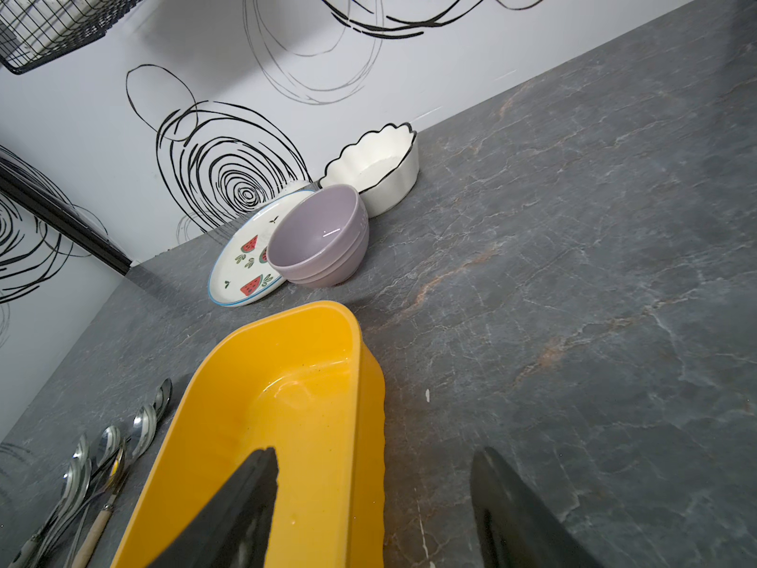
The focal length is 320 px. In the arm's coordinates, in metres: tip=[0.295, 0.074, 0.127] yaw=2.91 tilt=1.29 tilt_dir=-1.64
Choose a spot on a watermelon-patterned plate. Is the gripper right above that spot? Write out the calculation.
Watermelon-patterned plate: pixel (245, 277)
Spot straight below the gripper: (483, 535)
Gap right in the picture ≈ -0.267 m
Gap up in the picture ≈ 0.293 m
Picture right, in the arm's axes = (cos(yaw), sin(yaw)) = (cos(2.91), sin(2.91)) = (-0.973, 0.230)
Picture up, in the arm's axes = (-sin(yaw), cos(yaw)) = (-0.230, -0.973)
Move = gap right · picture right + gap up · picture up = -0.267 · (-0.973, 0.230) + 0.293 · (-0.230, -0.973) = (0.192, -0.346) m
Goal = tip + move = (0.295, 0.074) + (0.192, -0.346) = (0.487, -0.272) m
Distance to move = √(0.192² + (-0.346)²) = 0.396 m
Lined up (within 0.02 m)? 0.396 ≥ 0.02, so no
